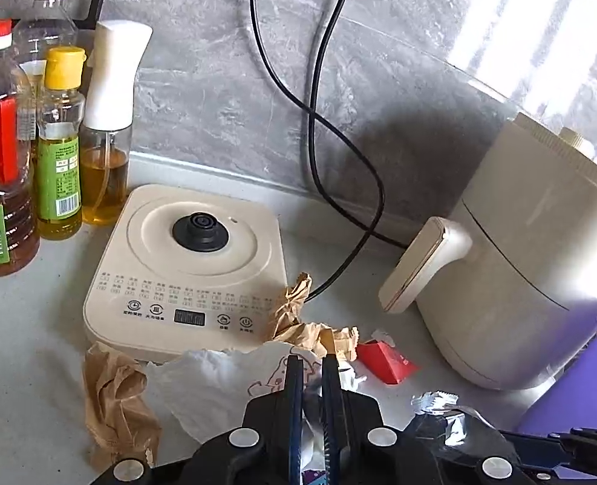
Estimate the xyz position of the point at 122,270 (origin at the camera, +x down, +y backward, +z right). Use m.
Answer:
(0.021, -0.287, -0.147)

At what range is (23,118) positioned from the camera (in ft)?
0.721

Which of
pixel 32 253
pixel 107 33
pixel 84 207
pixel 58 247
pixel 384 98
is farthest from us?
pixel 384 98

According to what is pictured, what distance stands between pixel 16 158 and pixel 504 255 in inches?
16.53

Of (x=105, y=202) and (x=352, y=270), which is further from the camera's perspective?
(x=352, y=270)

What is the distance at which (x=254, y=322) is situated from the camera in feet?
0.949

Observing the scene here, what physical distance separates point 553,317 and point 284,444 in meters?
0.308

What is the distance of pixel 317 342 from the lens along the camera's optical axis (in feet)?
0.916

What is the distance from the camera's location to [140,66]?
341 millimetres

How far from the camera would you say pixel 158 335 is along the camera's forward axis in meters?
0.249

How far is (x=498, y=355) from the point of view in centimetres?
31.2

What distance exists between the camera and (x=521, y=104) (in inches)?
15.61

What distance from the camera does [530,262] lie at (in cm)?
27.7

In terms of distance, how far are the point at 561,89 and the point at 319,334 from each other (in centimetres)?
45.0

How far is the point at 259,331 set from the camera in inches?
11.13

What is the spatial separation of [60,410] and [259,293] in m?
0.191

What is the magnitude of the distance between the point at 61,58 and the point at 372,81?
30.9cm

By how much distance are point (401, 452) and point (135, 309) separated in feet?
0.794

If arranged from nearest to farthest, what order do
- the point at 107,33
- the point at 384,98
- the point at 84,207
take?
the point at 107,33
the point at 84,207
the point at 384,98

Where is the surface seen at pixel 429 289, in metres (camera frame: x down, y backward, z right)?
(0.050, -0.391, 0.144)

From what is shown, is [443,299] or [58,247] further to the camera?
[443,299]

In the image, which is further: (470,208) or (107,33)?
(470,208)

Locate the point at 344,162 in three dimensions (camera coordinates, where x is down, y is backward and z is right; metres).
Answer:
(-0.095, -0.437, 0.054)
